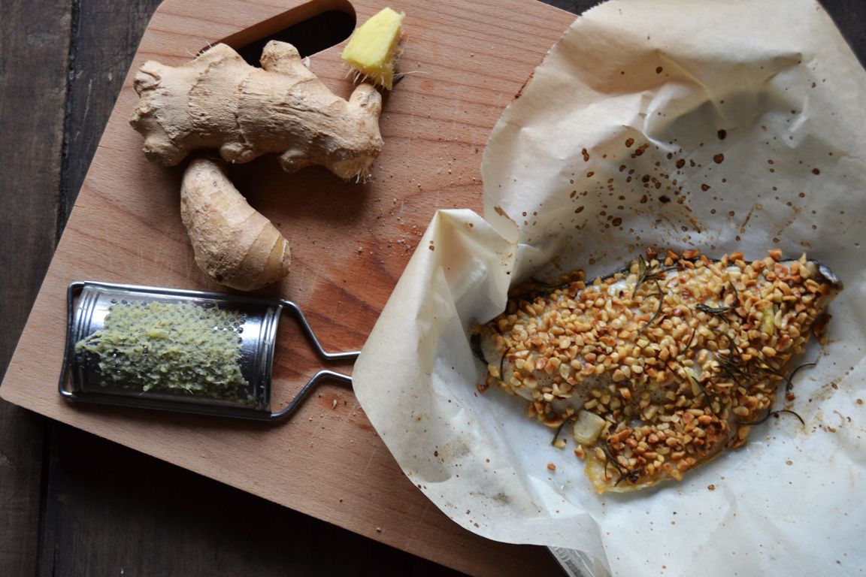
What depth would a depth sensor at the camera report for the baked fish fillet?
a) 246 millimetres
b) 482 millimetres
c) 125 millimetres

b

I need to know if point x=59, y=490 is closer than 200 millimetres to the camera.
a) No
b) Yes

a

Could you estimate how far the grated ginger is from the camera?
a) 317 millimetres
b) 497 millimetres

b

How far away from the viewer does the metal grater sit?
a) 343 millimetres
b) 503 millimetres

b

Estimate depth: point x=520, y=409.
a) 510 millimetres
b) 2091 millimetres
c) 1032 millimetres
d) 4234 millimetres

a

